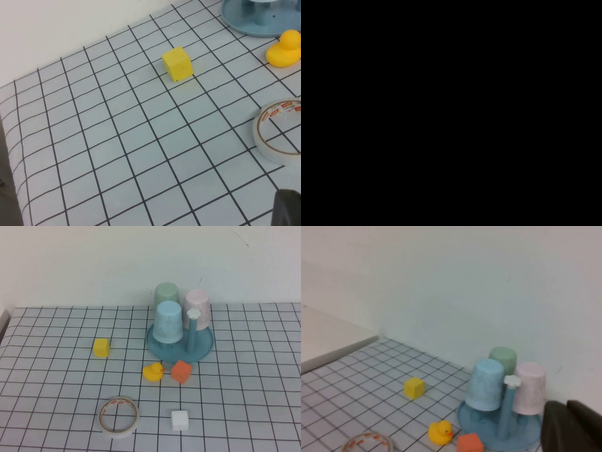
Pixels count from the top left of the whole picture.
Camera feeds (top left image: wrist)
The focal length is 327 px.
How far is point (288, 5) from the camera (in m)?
0.566
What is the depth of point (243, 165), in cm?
39.6
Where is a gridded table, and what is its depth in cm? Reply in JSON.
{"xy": [107, 159], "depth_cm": 45.1}
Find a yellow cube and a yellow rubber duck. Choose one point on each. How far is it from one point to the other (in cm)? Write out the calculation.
Yellow cube: pixel (177, 63), depth ~ 48.7 cm
Yellow rubber duck: pixel (283, 48), depth ~ 46.5 cm
Offset across the image ~ 15.1 cm
Depth offset = 48.7 - 46.5 = 2.2 cm
Distance = sqrt(offset across the image**2 + depth offset**2) = sqrt(15.1**2 + 2.2**2) = 15.3 cm
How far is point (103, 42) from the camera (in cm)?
62.6
